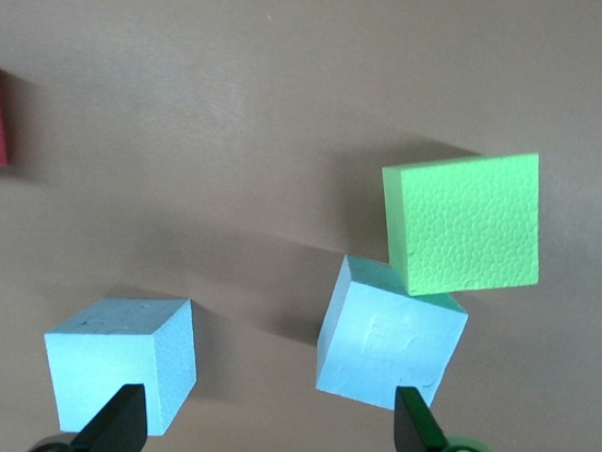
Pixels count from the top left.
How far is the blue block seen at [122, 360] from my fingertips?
0.100m, roughly.

